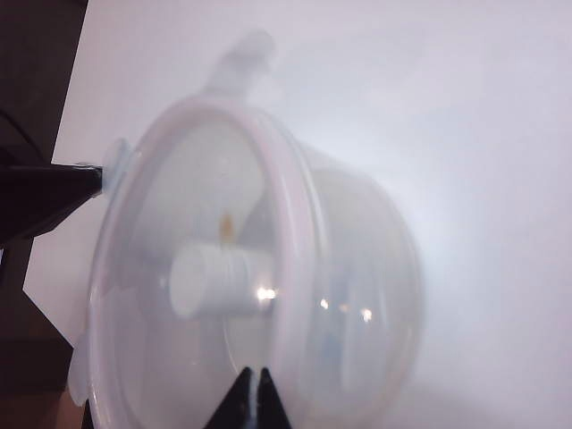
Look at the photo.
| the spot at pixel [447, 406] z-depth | 0.154 meters |
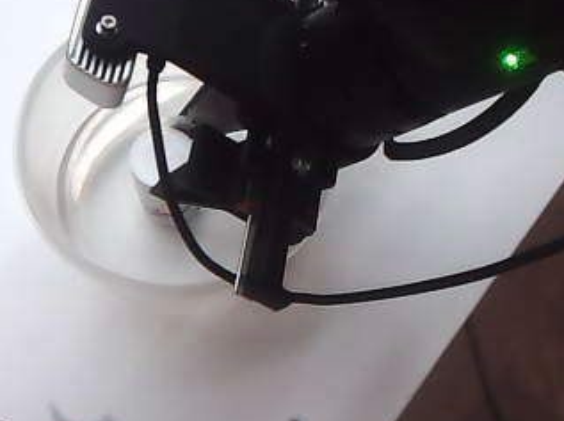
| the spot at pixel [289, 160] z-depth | 0.302 meters |
